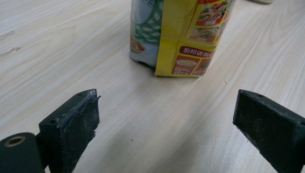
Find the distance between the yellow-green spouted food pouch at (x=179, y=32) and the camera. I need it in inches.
About 4 inches.
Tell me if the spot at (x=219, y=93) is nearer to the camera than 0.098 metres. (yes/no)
No.
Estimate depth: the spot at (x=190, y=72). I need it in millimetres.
About 137 millimetres.
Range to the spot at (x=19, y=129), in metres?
About 0.12 metres.
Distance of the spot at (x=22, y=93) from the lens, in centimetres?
About 13 centimetres.
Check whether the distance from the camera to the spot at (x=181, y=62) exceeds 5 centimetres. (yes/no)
Yes.
